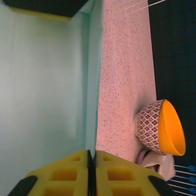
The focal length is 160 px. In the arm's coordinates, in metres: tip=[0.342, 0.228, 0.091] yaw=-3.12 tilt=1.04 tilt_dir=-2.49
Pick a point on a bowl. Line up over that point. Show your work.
Bowl: pixel (162, 128)
Going straight down, the gripper lands at: (17, 142)
Gap right in the image ≈ 0.232 m
Gap up in the image ≈ -0.005 m (as if seen from straight overhead; perspective puts the point's pixel above the landing spot)
Image right, in the arm's axes = (cos(yaw), sin(yaw)) = (cos(-3.12), sin(-3.12)) = (-1.000, -0.022)
Image up, in the arm's axes = (-sin(yaw), cos(yaw)) = (0.022, -1.000)
Move = gap right × image right + gap up × image up = 0.232 × (-1.000, -0.022) + (-0.005) × (0.022, -1.000) = (-0.232, 0.000) m
Goal = tip + move = (0.342, 0.228) + (-0.232, 0.000) = (0.110, 0.228) m
Distance to move = √((-0.232)² + 0.000²) = 0.232 m
Lined up before moving (within 0.02 m)? 0.232 ≥ 0.02, so no
